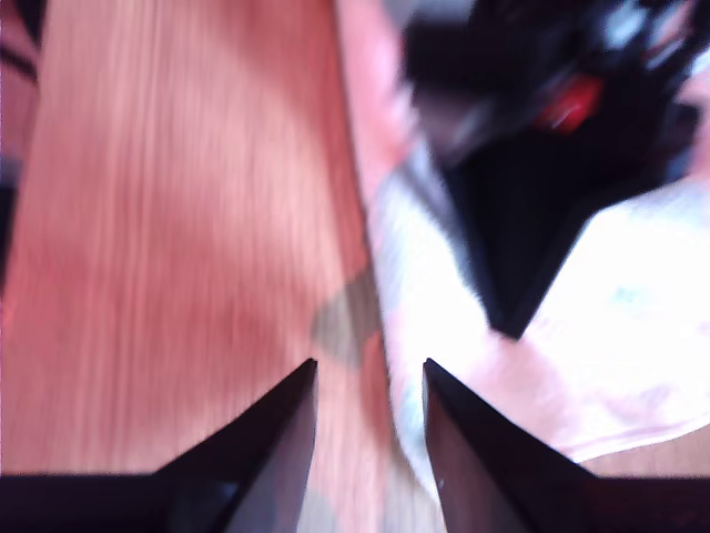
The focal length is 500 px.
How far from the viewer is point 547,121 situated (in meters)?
0.104

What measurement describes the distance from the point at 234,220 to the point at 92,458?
6.8 centimetres

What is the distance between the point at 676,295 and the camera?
0.629ft

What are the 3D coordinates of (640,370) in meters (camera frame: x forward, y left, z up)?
(0.176, -0.097, -0.035)

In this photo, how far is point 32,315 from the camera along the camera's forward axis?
0.117 m

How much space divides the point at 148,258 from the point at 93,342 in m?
0.024

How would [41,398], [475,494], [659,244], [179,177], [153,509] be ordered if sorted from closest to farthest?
[153,509] < [475,494] < [41,398] < [179,177] < [659,244]

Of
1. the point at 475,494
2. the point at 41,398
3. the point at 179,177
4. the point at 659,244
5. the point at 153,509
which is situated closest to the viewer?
the point at 153,509

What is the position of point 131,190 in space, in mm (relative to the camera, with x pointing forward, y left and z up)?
(133, 61, 21)

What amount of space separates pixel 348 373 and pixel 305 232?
1.71 inches

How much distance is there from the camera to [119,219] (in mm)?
130

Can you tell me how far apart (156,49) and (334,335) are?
0.098 metres

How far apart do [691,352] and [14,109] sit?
0.230 meters

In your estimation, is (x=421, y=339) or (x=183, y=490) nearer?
(x=183, y=490)

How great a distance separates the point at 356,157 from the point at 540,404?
97 millimetres

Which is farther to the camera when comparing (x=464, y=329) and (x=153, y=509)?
(x=464, y=329)

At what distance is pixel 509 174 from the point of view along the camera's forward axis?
12.9cm

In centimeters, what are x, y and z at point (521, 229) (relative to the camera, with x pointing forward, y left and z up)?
(13.4, -4.3, 1.1)

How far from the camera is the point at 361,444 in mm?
140

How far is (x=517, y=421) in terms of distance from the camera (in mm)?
154

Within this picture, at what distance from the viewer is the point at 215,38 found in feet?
0.511

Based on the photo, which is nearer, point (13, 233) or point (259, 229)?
point (13, 233)

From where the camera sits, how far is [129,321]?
0.409 ft
